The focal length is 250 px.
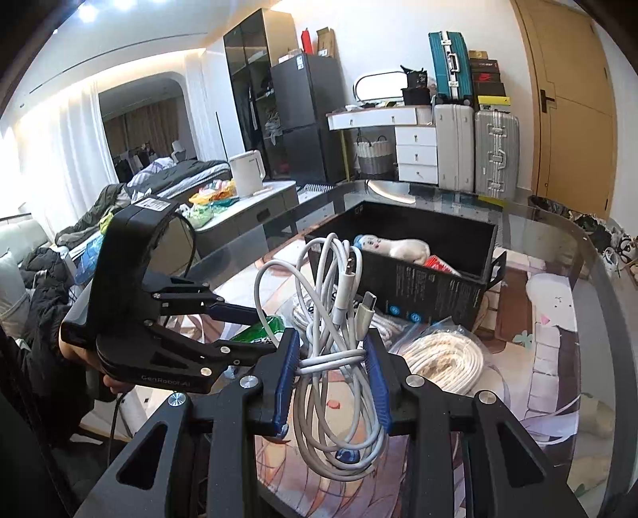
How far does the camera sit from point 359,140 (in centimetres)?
210.1

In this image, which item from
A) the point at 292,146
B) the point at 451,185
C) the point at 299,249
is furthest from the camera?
the point at 292,146

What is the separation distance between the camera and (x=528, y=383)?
0.141m

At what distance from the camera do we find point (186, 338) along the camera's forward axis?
0.481ft

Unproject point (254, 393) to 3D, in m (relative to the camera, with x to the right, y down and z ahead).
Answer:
(-0.025, 0.039, 0.072)

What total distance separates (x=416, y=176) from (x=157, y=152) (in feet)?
15.606

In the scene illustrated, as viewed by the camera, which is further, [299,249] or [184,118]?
[184,118]

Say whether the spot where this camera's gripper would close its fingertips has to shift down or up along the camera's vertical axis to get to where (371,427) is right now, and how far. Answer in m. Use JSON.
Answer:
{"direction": "down", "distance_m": 0.035}

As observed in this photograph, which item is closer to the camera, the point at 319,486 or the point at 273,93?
the point at 319,486

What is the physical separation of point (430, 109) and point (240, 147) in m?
2.443

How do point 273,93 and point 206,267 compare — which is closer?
point 206,267

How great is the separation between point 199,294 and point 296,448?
0.156 meters

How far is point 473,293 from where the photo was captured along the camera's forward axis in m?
0.155

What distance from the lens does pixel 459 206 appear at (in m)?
0.495

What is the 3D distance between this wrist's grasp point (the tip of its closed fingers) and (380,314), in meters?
0.114

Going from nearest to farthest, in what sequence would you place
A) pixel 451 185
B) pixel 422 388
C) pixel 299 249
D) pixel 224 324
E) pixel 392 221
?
pixel 422 388 → pixel 224 324 → pixel 392 221 → pixel 299 249 → pixel 451 185

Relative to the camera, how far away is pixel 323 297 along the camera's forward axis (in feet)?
0.375

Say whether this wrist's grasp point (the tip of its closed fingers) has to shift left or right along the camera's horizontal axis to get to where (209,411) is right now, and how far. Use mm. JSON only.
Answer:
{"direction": "left", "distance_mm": 41}

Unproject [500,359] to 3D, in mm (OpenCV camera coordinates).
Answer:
(150, 74, 169)

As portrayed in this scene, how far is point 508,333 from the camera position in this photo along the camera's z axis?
18.9 cm

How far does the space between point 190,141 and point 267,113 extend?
7.095 ft

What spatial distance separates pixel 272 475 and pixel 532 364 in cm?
23.1

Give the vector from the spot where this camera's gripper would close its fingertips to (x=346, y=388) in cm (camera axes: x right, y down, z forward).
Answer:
(1.1, 5.3, 5.1)

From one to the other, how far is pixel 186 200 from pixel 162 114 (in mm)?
3905

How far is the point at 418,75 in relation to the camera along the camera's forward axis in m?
1.311

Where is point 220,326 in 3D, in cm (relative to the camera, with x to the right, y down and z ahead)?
(-12.8, 5.8, 25.9)

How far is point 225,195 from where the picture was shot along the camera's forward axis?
1.224 m
